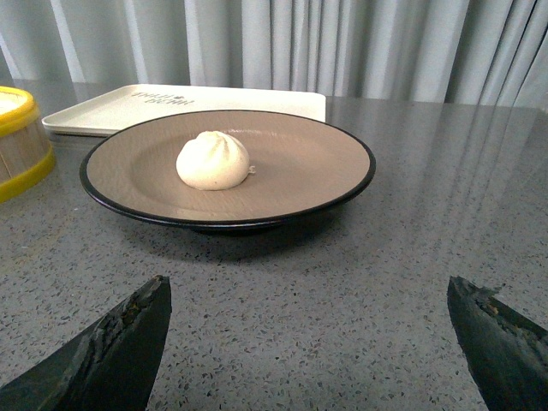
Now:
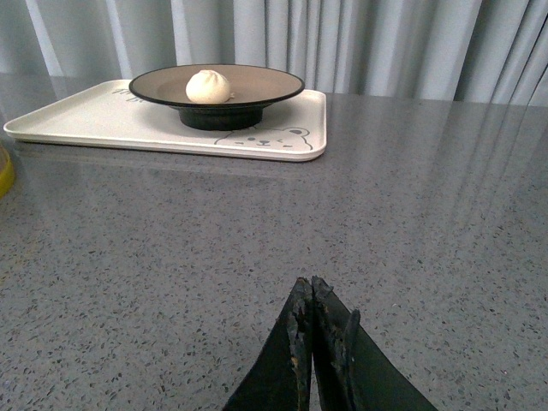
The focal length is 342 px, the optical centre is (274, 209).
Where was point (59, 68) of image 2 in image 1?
[81, 74]
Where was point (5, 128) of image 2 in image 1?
[43, 121]
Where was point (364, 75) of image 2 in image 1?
[362, 79]
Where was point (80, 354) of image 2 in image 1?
[126, 277]
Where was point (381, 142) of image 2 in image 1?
[374, 134]
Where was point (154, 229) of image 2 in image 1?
hidden
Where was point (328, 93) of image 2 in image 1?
[328, 96]
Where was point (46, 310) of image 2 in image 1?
[95, 250]
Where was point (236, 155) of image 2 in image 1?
hidden
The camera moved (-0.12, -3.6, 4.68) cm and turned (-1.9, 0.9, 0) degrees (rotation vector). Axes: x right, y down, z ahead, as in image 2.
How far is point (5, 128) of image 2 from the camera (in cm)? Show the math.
Match in image 1: (43, 121)
Lens distortion: small
Corrected for the turn = (43, 121) rotated by (1.9, -0.9, 0) degrees = (33, 108)
Disparity in x = 33 - 5 = 28 px
Pixels from centre = 33 - 274 = -241 px
Depth = (focal length * move right - pixels from centre * move ahead) / disparity = (342 * (-0.12) - (-241) * 4.68) / 28 = (-41.04 - (-1127.88)) / 28 = 1086.84 / 28 = 38.8 cm
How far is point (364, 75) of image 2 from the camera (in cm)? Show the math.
Match in image 1: (362, 79)
Lens distortion: small
Corrected for the turn = (362, 79) rotated by (1.9, -0.9, 0) degrees = (357, 66)
Disparity in y = 66 - 75 = -9 px, too small to triangulate
Depth: about 63.2 cm
